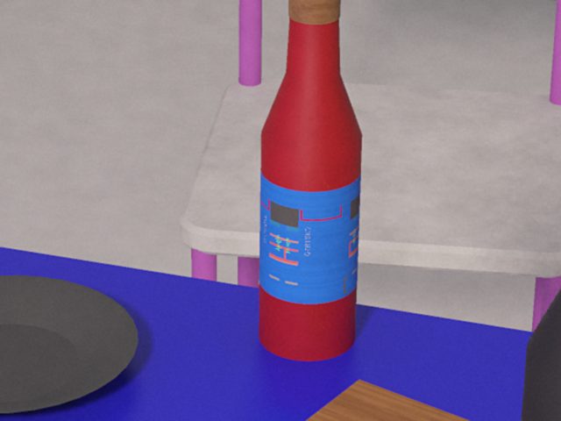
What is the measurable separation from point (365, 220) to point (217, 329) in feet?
3.333

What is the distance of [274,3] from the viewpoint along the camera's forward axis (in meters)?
4.160

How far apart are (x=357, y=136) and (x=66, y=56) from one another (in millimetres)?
2680

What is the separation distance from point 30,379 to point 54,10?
2.867m

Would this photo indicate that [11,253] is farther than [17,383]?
Yes

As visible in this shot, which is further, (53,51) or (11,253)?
(53,51)

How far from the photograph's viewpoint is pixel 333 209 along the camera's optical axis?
1.289m

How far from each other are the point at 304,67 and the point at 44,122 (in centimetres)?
244.6

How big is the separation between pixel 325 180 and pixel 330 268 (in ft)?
0.196

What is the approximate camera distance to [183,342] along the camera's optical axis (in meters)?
1.351

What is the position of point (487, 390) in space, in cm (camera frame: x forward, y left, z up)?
(130.6, -12.3, -10.7)

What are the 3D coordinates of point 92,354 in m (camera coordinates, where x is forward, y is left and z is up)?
(1.321, 0.113, -0.087)

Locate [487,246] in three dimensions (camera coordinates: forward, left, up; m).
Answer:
(2.322, -0.219, -0.038)

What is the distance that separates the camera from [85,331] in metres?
1.343

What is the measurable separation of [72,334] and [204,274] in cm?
102.9

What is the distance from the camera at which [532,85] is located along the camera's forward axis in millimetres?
3837

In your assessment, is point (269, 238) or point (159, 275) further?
point (159, 275)

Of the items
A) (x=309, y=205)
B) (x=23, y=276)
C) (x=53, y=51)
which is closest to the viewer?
(x=309, y=205)

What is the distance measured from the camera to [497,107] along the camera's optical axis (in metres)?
2.639

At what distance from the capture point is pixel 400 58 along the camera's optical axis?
12.913ft

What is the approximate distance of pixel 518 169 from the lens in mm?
2488

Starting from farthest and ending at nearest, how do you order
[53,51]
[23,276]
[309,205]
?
[53,51] → [23,276] → [309,205]

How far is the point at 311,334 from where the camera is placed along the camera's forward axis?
1.325m
